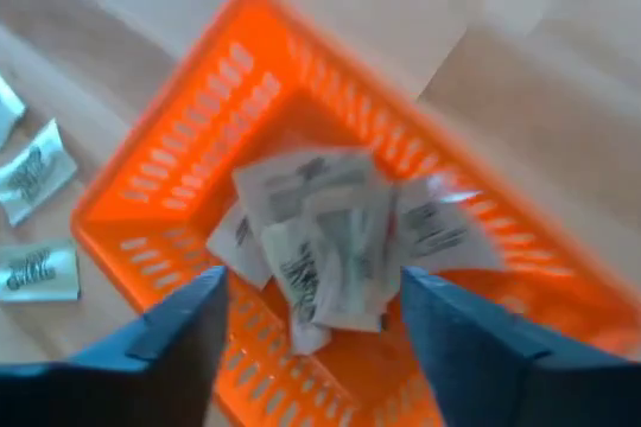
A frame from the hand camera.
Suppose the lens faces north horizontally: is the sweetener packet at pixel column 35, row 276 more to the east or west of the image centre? west
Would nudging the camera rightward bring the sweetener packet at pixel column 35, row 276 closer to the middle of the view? no
